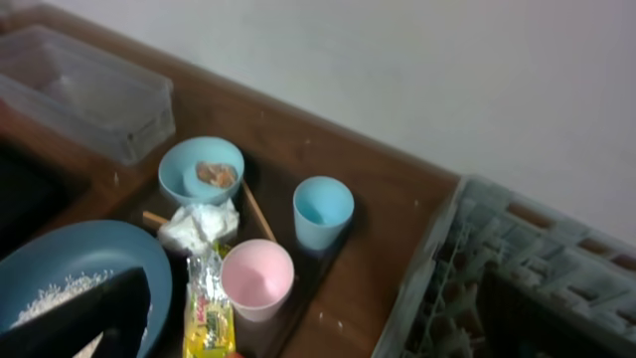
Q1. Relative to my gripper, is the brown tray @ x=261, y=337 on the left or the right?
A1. left

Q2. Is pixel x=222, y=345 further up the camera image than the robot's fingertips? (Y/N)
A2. N

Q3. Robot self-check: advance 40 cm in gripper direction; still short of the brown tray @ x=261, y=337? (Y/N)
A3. N

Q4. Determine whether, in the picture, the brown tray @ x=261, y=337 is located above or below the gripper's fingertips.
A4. below

